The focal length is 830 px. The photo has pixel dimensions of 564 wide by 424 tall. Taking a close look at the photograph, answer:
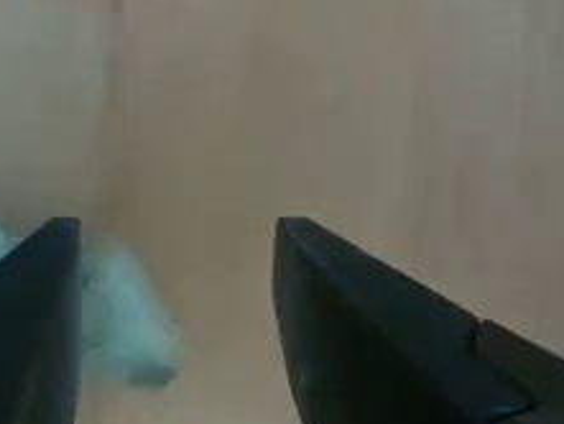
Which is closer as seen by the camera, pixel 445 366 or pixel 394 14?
pixel 445 366

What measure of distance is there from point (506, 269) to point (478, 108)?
25 millimetres

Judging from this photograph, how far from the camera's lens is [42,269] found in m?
0.087

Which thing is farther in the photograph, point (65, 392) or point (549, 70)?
point (549, 70)

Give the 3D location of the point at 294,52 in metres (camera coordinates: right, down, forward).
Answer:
(0.002, -0.025, 0.130)

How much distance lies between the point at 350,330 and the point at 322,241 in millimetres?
19

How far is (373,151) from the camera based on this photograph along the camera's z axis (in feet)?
0.435

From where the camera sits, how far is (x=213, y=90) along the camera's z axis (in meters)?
0.129

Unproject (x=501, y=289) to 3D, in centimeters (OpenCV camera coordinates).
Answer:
(3.2, 1.1, 13.7)

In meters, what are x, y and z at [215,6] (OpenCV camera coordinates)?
(-0.010, -0.032, 0.128)

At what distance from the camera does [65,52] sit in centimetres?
12.6

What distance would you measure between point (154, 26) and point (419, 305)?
6.5 centimetres

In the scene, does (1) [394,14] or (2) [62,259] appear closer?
(2) [62,259]

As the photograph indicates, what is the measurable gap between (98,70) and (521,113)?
6.5 centimetres

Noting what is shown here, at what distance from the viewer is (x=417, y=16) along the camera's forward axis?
131mm

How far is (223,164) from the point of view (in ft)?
0.427

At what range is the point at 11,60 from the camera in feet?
0.409

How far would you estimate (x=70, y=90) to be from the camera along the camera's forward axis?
0.126 meters

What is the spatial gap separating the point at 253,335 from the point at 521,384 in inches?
2.64

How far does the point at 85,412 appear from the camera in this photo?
13.2cm
